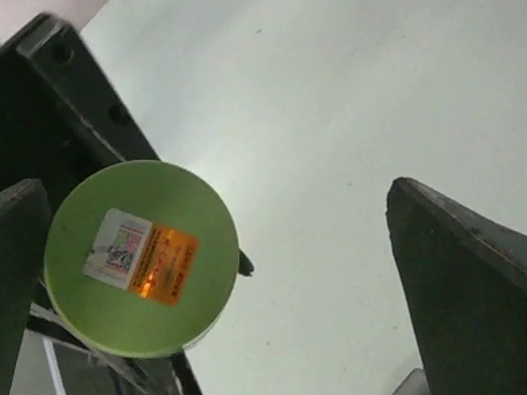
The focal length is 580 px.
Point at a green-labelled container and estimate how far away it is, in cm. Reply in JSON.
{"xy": [141, 250], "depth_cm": 14.6}
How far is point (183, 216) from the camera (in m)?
0.150
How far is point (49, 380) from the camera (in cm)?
55.7
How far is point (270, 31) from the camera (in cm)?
56.3
